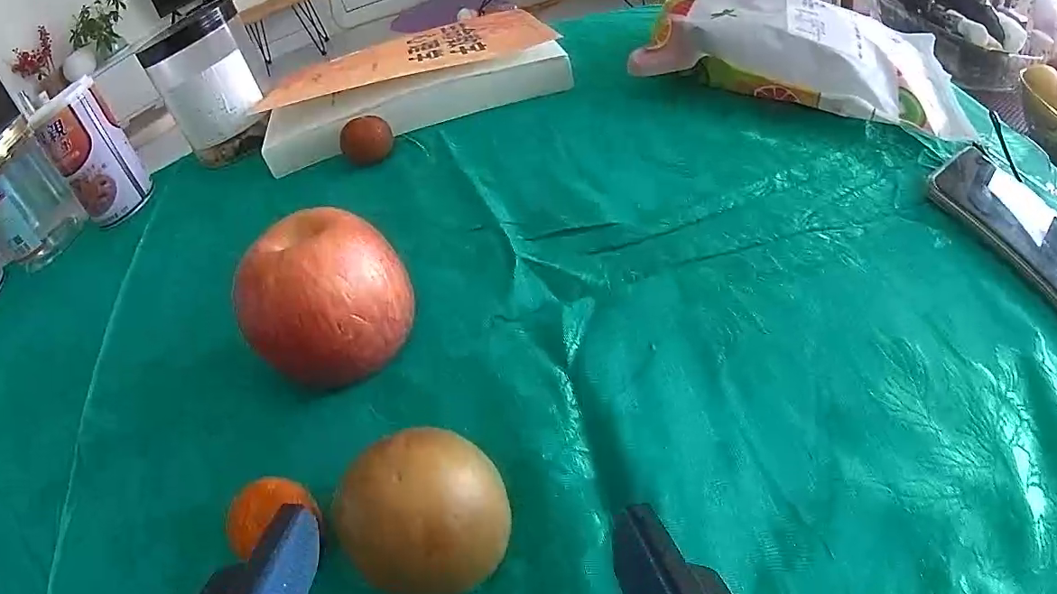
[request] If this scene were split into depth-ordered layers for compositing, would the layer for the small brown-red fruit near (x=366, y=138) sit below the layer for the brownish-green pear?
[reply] yes
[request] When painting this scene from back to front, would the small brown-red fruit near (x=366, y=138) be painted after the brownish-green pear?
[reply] no
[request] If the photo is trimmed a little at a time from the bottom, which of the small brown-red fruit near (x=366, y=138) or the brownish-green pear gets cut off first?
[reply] the brownish-green pear
